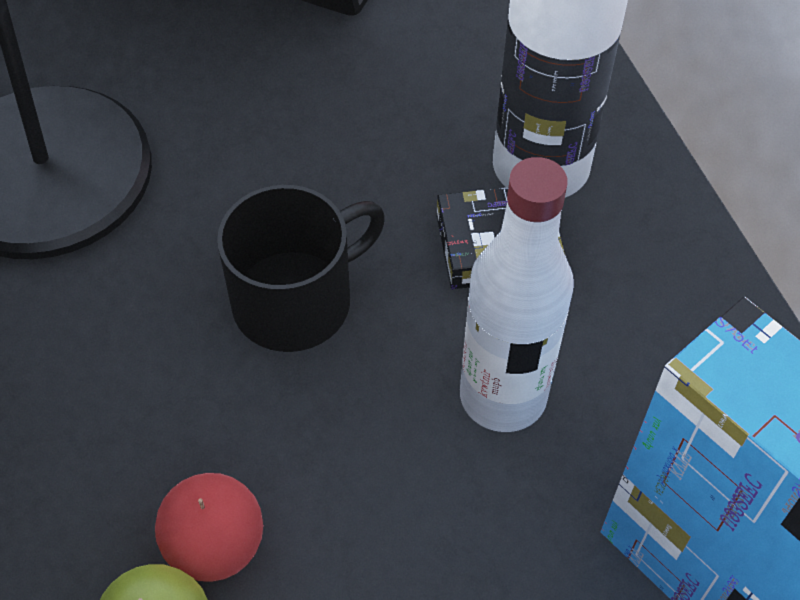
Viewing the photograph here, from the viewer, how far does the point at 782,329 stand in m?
0.582

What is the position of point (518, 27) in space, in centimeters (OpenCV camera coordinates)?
(7.7, -17.8, 77.2)

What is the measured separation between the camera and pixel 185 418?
79.4 cm

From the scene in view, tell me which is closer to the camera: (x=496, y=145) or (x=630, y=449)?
(x=630, y=449)

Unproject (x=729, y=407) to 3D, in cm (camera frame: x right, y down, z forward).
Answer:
(15.6, 5.1, 55.8)

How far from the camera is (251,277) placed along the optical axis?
852 mm

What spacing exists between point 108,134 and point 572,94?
1.171 ft

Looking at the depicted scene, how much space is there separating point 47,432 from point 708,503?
0.432 metres

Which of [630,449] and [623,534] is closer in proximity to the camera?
[623,534]

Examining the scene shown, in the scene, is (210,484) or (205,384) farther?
(205,384)

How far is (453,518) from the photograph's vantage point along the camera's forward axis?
0.756 m

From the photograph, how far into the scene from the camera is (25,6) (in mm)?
1006

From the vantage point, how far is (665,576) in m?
0.714

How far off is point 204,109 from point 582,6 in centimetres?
34.2

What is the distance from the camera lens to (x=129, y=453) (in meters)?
0.780

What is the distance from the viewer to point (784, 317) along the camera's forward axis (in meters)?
0.840

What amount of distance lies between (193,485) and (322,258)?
0.218 m

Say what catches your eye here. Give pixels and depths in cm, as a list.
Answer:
- mug (291, 253): 86.3 cm
